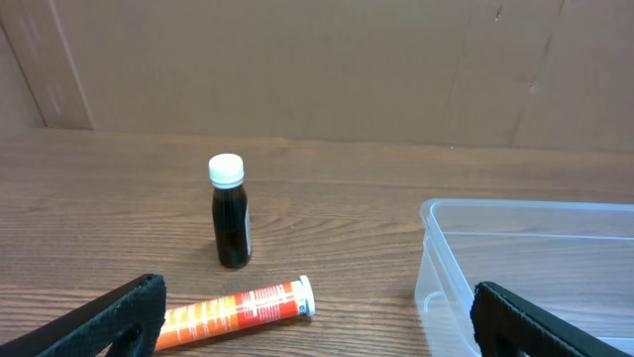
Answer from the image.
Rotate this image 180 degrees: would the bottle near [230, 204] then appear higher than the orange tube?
no
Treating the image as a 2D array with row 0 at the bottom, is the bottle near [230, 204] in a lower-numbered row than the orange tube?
no
